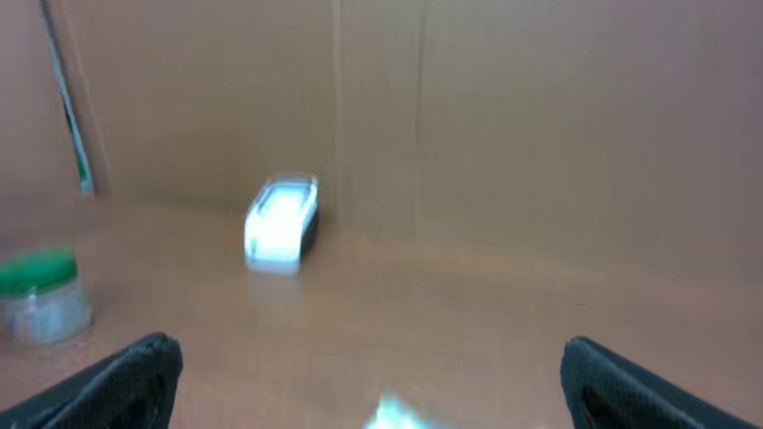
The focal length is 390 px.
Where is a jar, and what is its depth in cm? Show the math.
Pixel: (45, 311)
Endpoints: (28, 254), (52, 341)
Size in the image = √((52 - 28)² + (341 - 254)²) = 90 px
True size ≈ 9.6 cm
Distance from the camera = focal length · true size / size in the image = 390 · 9.6 / 90 = 41.6 cm
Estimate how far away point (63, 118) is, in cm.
94.2
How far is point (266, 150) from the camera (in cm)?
72.7
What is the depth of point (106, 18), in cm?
76.2
